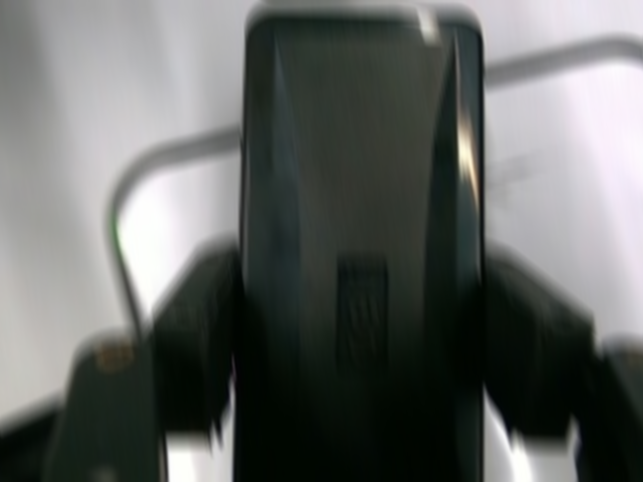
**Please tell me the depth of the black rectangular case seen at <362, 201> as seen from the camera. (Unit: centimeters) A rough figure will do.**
The camera is 8 cm from the black rectangular case seen at <362, 201>.

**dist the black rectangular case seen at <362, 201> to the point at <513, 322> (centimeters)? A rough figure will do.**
3 cm or so.

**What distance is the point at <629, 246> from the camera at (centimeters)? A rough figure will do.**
Looks like 12 cm.

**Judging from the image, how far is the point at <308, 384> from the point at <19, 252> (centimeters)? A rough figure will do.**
About 9 cm.

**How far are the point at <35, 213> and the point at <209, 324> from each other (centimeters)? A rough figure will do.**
Just about 8 cm.

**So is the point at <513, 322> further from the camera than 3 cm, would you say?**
yes

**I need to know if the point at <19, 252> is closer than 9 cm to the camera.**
no

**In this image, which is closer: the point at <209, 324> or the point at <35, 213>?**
The point at <209, 324> is nearer.

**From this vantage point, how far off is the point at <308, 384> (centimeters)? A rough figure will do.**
8 cm from the camera.

